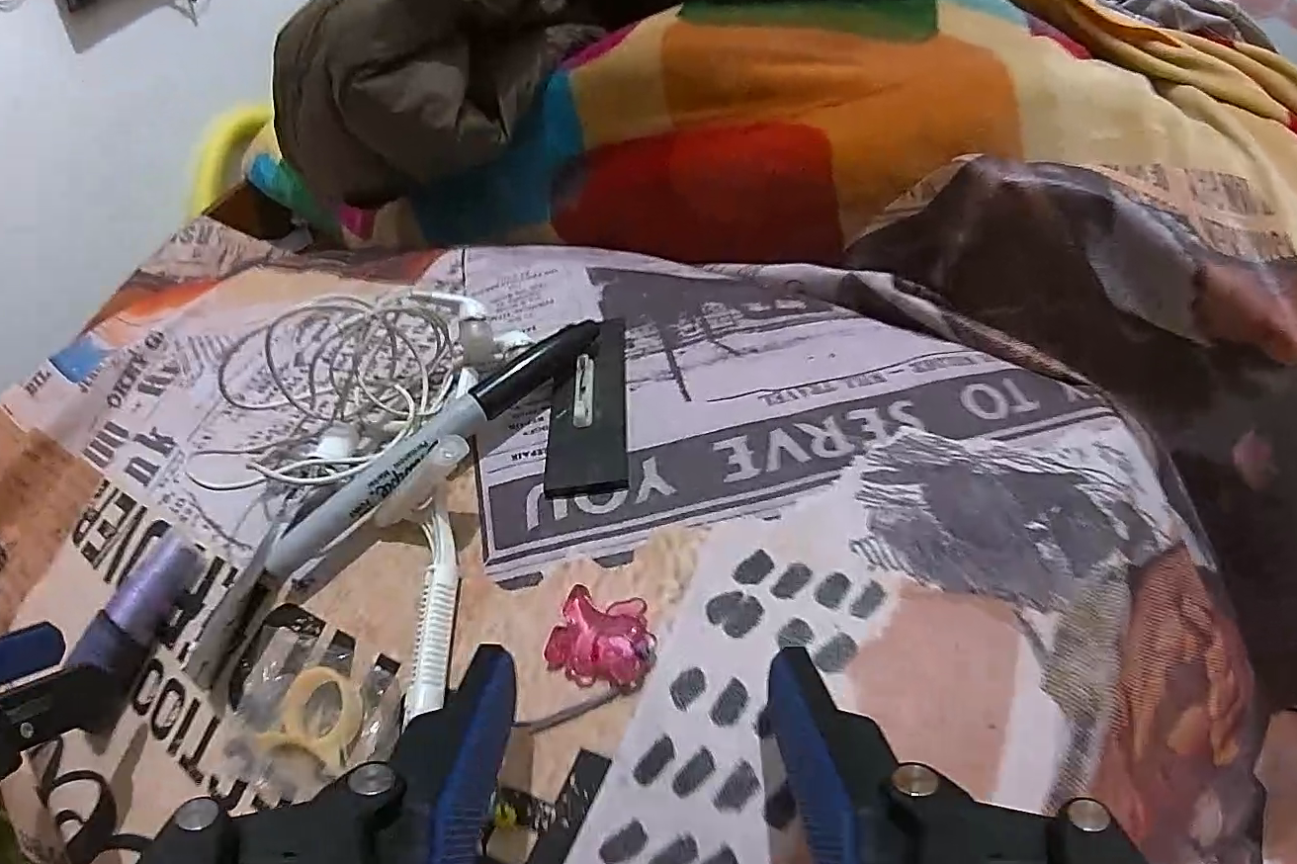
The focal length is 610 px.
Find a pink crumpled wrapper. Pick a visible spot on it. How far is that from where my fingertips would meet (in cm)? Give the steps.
Where the fingertips would meet: at (639, 681), depth ≈ 12.9 cm
Pink crumpled wrapper: at (599, 639), depth ≈ 15.1 cm
Forward = object depth − fingertip depth = 15.1 − 12.9 = 2.2 cm
Right of the fingertips ≈ -1.0 cm
Down from the fingertips ≈ -0.5 cm
Straight-line distance = √(forward² + right² + down²) = √(2.2² + (-1.0)² + (-0.5)²) = 2.5 cm
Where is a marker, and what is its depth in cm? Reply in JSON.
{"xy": [416, 462], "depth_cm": 17.9}
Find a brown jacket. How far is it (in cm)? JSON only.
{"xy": [475, 27], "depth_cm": 23.7}
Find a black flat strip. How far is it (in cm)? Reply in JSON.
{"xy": [593, 412], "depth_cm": 19.1}
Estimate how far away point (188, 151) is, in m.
0.836
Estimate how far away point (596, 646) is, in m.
0.150
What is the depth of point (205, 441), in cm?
24.1
